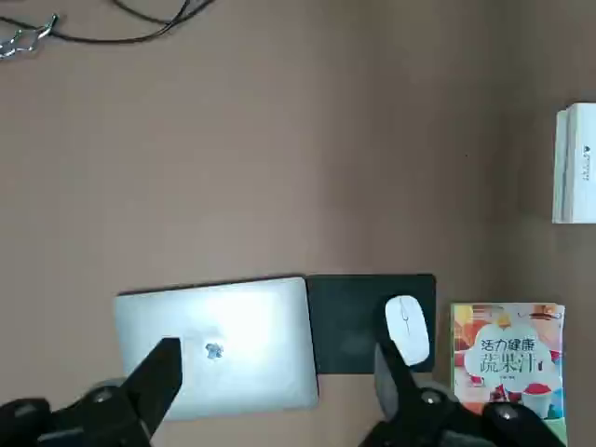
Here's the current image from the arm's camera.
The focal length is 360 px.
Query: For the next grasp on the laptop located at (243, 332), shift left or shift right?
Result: left
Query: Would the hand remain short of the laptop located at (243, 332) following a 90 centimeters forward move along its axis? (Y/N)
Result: N
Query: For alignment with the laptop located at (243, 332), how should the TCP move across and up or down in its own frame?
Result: left 8.6 centimeters, then down 16.4 centimeters
